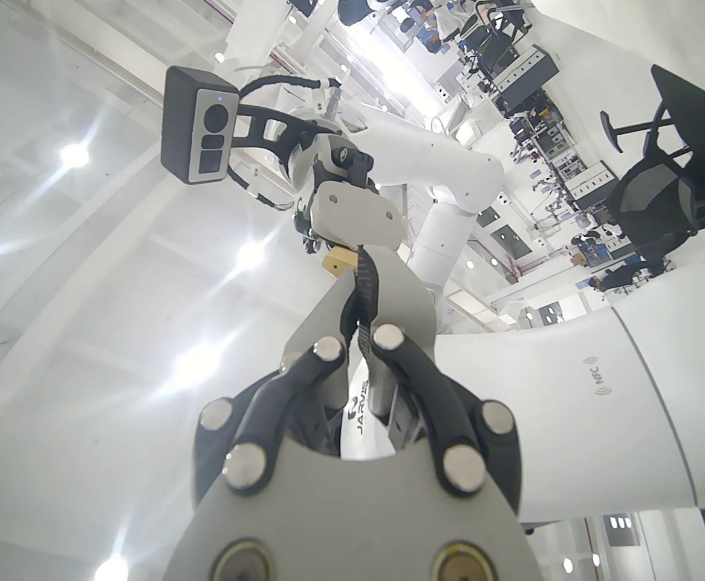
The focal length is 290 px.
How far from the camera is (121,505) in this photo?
3.62 meters

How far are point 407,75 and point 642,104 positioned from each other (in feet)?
13.85

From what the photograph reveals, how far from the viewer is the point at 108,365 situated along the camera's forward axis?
3818 mm

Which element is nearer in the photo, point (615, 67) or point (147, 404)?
point (615, 67)

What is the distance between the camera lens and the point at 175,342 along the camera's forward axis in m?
4.17

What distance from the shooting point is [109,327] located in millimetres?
3871

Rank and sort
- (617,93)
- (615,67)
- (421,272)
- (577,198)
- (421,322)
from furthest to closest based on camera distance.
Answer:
(577,198), (617,93), (615,67), (421,272), (421,322)

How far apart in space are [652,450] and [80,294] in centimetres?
526.9

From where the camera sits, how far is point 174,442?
398.2 centimetres

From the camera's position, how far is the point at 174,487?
3.91m

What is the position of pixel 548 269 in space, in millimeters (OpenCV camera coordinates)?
(3994, -413, 5674)

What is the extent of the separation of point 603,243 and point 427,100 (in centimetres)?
413.5

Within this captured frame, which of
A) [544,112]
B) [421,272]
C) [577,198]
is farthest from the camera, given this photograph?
[577,198]

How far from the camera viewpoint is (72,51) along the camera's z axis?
4083 millimetres

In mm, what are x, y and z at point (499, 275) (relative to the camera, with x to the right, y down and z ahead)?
(3445, -337, 6614)

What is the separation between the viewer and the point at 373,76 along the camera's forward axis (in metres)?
5.28

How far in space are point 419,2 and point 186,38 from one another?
3.87m

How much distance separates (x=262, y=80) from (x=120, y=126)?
19.761ft

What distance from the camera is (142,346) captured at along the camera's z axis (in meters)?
4.01

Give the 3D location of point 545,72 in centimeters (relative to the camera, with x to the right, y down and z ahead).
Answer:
(242.5, -273.1, 324.4)

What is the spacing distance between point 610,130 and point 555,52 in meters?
2.91

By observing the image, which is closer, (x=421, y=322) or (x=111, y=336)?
(x=421, y=322)

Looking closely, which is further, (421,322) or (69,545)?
(69,545)
